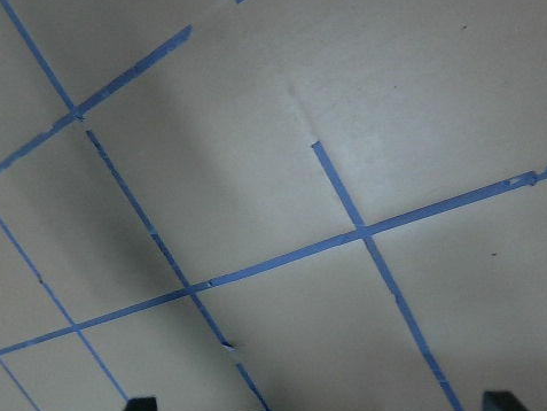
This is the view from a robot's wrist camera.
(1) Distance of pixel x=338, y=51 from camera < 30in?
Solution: yes
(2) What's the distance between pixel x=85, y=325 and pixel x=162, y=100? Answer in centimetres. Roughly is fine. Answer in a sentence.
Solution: The distance separating pixel x=85, y=325 and pixel x=162, y=100 is roughly 39cm.
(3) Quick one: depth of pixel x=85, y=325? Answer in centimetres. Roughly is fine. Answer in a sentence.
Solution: Measured from the camera, pixel x=85, y=325 is 75cm away.
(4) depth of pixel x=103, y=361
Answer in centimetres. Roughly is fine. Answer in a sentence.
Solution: Pixel x=103, y=361 is at a depth of 78cm.
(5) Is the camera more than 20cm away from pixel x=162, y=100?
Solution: yes
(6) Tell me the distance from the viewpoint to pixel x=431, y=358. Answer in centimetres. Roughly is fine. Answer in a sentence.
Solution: The camera sees pixel x=431, y=358 at a depth of 54cm.
